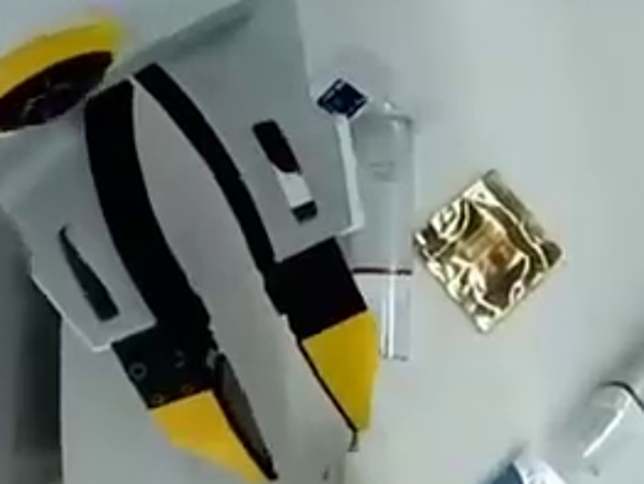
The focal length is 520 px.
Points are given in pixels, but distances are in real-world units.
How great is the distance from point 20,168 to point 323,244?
8.0 centimetres

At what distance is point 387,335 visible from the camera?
257 mm

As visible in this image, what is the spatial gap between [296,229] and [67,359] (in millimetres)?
206

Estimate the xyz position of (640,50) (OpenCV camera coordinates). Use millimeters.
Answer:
(214, -138, 292)

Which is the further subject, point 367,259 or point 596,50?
point 596,50

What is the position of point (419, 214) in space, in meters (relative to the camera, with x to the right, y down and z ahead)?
(0.051, -0.015, 0.273)

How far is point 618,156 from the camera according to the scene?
0.897ft

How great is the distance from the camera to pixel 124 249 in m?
0.126

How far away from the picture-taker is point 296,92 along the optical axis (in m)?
0.120

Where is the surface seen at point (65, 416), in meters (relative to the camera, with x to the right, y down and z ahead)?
(-0.148, 0.095, 0.259)

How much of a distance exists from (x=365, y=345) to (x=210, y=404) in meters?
0.047

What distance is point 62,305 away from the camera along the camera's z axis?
127 millimetres

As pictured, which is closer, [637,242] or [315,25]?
[637,242]

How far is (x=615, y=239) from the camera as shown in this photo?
0.856ft

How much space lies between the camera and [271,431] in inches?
9.81

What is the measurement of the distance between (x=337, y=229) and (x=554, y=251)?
177 millimetres

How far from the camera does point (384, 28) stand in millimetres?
306

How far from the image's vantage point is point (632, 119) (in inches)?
10.99

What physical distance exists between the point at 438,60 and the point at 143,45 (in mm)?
252

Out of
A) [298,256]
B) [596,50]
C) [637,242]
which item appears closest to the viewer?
[298,256]

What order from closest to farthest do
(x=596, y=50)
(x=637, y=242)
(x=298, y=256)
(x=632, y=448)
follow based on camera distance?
(x=298, y=256) < (x=632, y=448) < (x=637, y=242) < (x=596, y=50)

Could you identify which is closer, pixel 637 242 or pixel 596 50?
pixel 637 242

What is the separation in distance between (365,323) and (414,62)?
0.208 m
